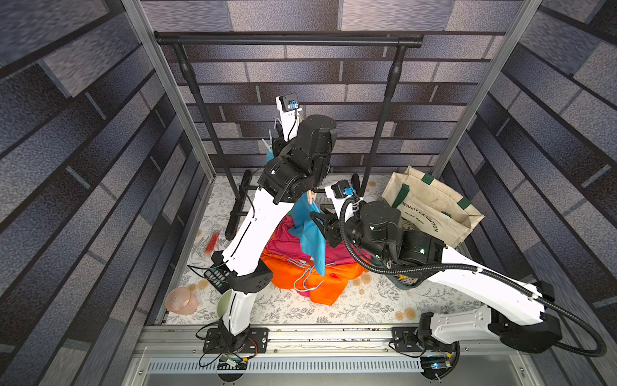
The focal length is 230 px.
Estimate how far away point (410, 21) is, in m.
0.767
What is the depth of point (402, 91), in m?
0.943
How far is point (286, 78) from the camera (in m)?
0.899
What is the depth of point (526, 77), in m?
0.734
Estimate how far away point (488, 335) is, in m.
0.487
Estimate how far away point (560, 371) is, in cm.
64.1
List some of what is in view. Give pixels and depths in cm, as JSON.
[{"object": "aluminium base rail", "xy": [302, 349], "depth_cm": 74.6}]
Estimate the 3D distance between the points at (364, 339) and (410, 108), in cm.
91.5
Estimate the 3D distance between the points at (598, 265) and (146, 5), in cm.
142.4
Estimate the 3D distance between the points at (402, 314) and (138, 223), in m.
0.930
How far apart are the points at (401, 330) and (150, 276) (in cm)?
87.4
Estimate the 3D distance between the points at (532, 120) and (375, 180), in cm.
63.2
